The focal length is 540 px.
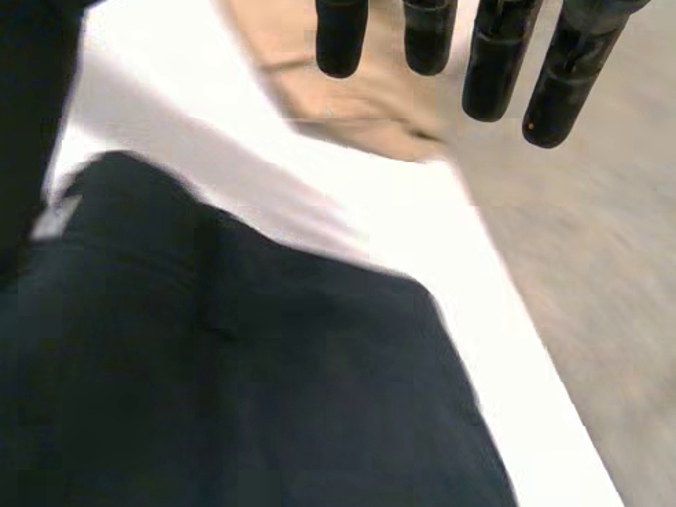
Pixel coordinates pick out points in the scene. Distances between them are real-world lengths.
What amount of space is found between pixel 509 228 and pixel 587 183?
0.386ft

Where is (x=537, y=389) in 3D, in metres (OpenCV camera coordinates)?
(0.216, 0.147, 0.586)

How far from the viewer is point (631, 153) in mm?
697

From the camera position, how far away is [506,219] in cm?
79.1

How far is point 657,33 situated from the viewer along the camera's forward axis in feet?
2.362

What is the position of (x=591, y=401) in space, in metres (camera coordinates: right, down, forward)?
(0.300, 0.176, 0.642)

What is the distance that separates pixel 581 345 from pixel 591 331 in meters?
0.020

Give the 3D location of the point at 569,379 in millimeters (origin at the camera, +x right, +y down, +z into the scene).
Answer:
(283, 155, 666)

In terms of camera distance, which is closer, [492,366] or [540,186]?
[492,366]

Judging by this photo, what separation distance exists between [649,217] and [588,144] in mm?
135

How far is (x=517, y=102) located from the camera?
83.7 cm

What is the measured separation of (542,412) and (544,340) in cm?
16.4

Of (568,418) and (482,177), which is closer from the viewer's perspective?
(568,418)

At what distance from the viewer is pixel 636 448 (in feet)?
1.959

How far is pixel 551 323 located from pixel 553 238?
0.116 meters

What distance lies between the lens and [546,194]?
75.9cm

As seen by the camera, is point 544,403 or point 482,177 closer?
point 544,403

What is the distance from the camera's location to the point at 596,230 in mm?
698

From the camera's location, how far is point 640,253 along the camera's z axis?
25.76 inches

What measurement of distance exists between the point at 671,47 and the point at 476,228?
0.330 m

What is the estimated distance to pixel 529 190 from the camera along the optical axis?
2.556 feet
